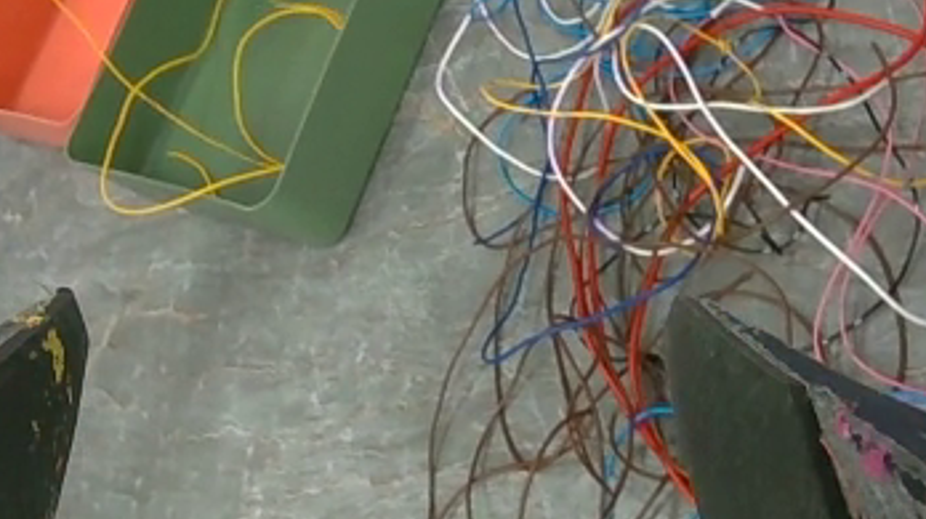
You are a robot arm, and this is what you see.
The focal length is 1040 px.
> Hit the green tray at (323, 86) from its right side, as seen in the image: would it move toward the picture's middle?
no
> Moving the green tray at (323, 86) away from the photo's centre by pulling: which side is the puller on, right or left?
left
